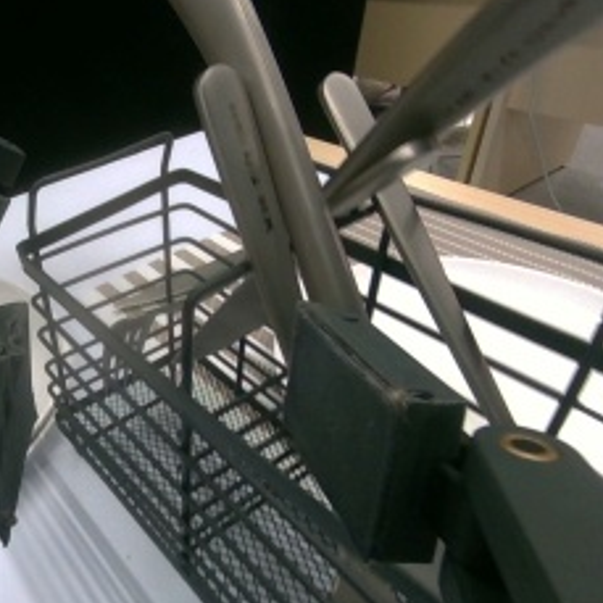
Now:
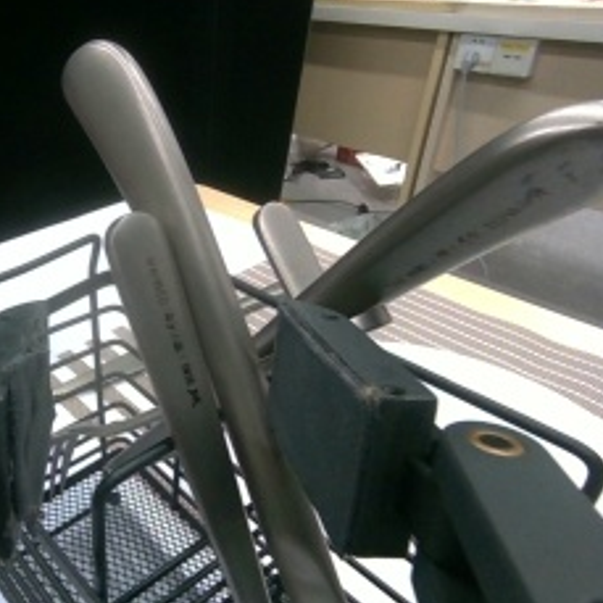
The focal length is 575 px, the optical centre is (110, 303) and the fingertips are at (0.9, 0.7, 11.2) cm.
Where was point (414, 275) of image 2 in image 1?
[463, 103]
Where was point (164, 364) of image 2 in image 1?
[243, 195]
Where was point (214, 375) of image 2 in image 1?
[285, 203]
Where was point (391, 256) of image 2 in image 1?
[440, 85]
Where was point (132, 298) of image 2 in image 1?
[218, 140]
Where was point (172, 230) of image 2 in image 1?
[250, 84]
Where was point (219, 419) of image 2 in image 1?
[290, 251]
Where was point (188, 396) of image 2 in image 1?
[263, 223]
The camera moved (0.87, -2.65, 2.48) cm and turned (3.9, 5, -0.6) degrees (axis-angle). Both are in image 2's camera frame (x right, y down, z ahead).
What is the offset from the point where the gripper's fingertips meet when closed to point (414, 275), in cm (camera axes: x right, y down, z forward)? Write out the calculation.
In image 1: (463, 103)
Lens distortion: small
With the camera's turn undone = (463, 103) rotated by (-3.9, -5, 0.6) degrees = (393, 157)
Disparity in y = 157 - 275 = -118 px
Pixels from centre = 157 - 303 = -146 px
Depth = (focal length × move down - pixels from centre × move ahead) / disparity = (575 × (-2.65) - (-146) × 2.48) / (-118) = (-1523.75 - (-362.08)) / (-118) = -1161.67 / (-118) = 9.8 cm
Right of the camera = (x - centre x) × depth / focal length = (414 - 110) × 9.8 / 575 = 5.2 cm
Down from the camera = (y - centre y) × depth / focal length = (275 - 303) × 9.8 / 575 = -0.5 cm
Offset = (right, down, depth) - fingertips = (5.2, -0.5, 9.8) - (0.9, 0.7, 11.2) = (4.3, -1.2, -1.4) cm
Would closing now pinch that exact spot? maybe
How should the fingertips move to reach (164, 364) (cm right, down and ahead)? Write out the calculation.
In image 1: (243, 195)
Lens distortion: small
With the camera's turn undone = (243, 195) rotated by (-3.9, -5, 0.6) degrees = (191, 238)
Disparity in y = 238 - 364 = -126 px
Pixels from centre = 238 - 303 = -65 px
Depth = (focal length × move down - pixels from centre × move ahead) / disparity = (575 × (-2.65) - (-65) × 2.48) / (-126) = (-1523.75 - (-161.2)) / (-126) = -1362.55 / (-126) = 10.8 cm
Right of the camera = (x - centre x) × depth / focal length = (164 - 110) × 10.8 / 575 = 1.0 cm
Down from the camera = (y - centre y) × depth / focal length = (364 - 303) × 10.8 / 575 = 1.1 cm
Offset = (right, down, depth) - fingertips = (1.0, 1.1, 10.8) - (0.9, 0.7, 11.2) = (0.1, 0.4, -0.4) cm
Would closing now pinch that exact spot? yes
